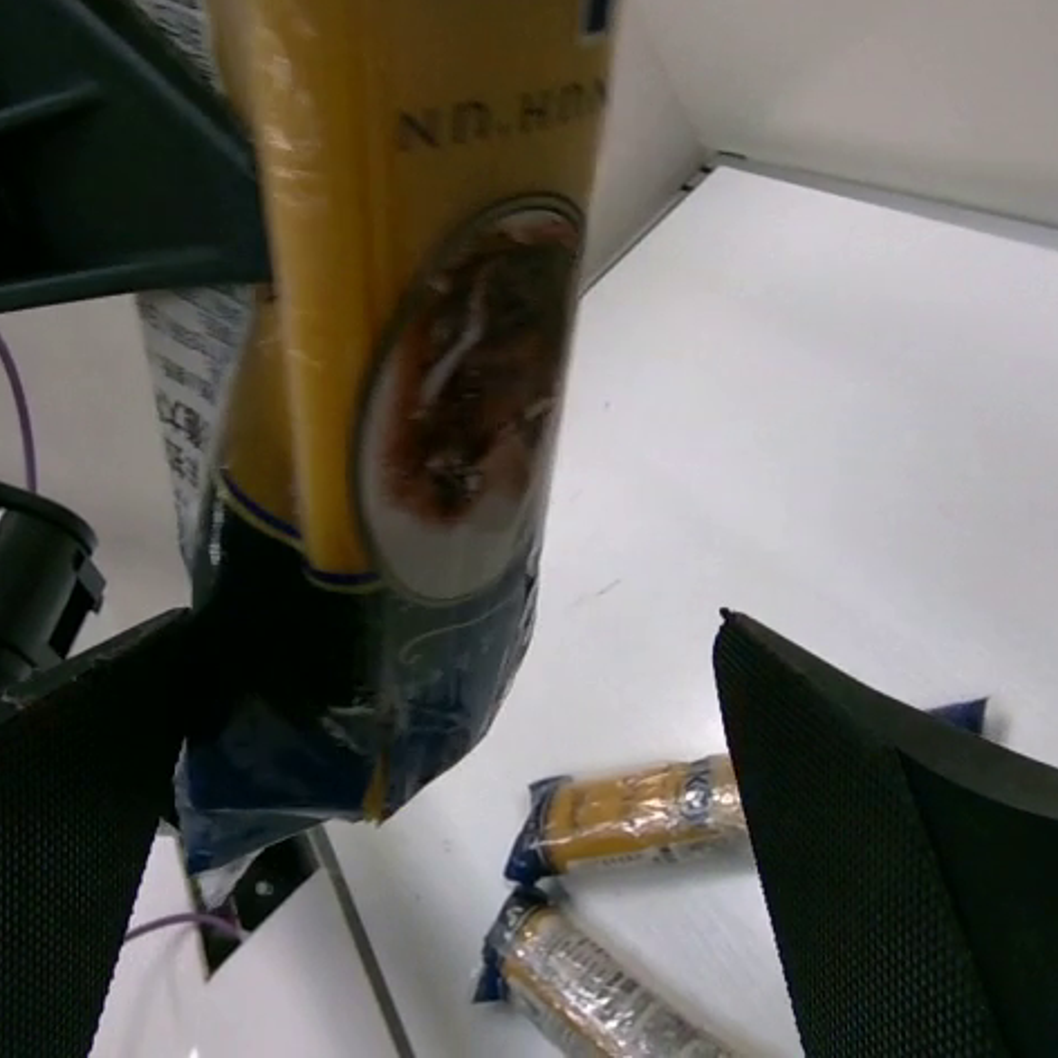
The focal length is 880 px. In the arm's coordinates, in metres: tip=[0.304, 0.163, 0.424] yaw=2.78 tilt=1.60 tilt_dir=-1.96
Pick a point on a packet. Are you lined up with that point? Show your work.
Packet: at (673, 812)
Going straight down, the gripper lands at: (455, 626)
Offset right in the image: about -0.104 m (measured in the arm's xy plane; from this camera angle, the point appears right of the landing spot)
Offset up in the image: about 0.131 m (measured in the arm's xy plane; from this camera angle, the point appears below the landing spot)
Image right, in the arm's axes = (cos(yaw), sin(yaw)) = (cos(2.78), sin(2.78)) = (-0.935, 0.354)
Image up, in the arm's axes = (-sin(yaw), cos(yaw)) = (-0.354, -0.935)
Move = offset right * image right + offset up * image up = -0.104 * (-0.935, 0.354) + 0.131 * (-0.354, -0.935) = (0.051, -0.159) m
New position = tip + move = (0.304, 0.163) + (0.051, -0.159) = (0.355, 0.004) m
Distance to move = sqrt(0.051^2 + (-0.159)^2) = 0.167 m
Lined up (within 0.02 m)? 0.167 >= 0.02, so no
